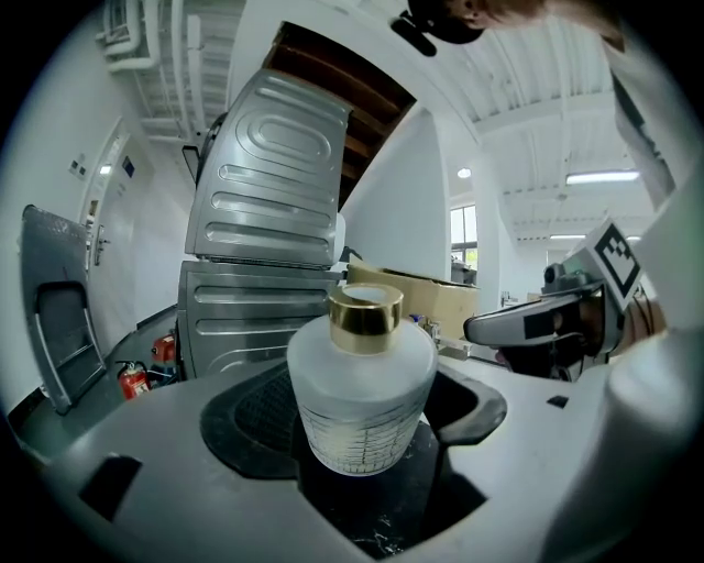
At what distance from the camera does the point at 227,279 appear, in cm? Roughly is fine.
Looks like 39 cm.
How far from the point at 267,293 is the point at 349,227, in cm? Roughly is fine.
Just about 161 cm.
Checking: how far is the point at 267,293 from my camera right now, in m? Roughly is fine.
Around 0.46 m.
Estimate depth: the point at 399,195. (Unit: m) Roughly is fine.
The point at 399,195 sits about 1.33 m away.
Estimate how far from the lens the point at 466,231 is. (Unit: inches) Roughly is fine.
233 in from the camera.
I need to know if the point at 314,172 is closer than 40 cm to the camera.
No
